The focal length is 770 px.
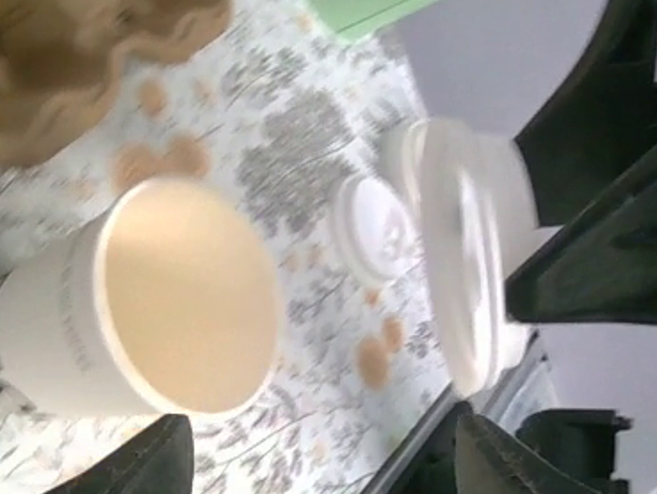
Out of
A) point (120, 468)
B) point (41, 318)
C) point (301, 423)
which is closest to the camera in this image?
point (120, 468)

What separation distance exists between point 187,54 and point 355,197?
0.653 ft

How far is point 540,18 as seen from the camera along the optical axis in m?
0.731

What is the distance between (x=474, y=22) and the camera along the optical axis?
2.499 ft

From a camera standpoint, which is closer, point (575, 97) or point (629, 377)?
point (575, 97)

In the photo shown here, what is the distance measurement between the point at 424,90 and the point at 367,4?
6.34 inches

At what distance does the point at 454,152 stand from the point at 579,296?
54 mm

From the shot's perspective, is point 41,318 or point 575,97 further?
point 575,97

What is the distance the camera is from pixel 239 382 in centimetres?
28.8

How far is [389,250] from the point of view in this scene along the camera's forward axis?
58.1 centimetres

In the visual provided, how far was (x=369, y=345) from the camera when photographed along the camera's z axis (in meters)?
0.557

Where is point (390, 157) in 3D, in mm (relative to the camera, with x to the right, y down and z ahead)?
(52, -73, 650)

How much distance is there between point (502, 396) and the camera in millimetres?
724

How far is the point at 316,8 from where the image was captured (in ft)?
1.989

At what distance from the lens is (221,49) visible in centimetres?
50.3

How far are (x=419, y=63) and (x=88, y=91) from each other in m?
0.462

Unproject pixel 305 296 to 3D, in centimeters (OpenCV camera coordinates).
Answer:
(-1.5, 3.4, 50.8)

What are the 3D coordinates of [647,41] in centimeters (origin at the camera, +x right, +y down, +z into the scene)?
(11.5, -7.4, 28.2)

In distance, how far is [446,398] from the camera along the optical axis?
62.5cm

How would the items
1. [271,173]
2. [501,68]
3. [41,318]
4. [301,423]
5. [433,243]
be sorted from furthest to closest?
[501,68] → [271,173] → [301,423] → [41,318] → [433,243]

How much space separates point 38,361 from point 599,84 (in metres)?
0.225

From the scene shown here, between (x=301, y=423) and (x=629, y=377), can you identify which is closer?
(x=301, y=423)

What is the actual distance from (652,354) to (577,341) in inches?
3.03
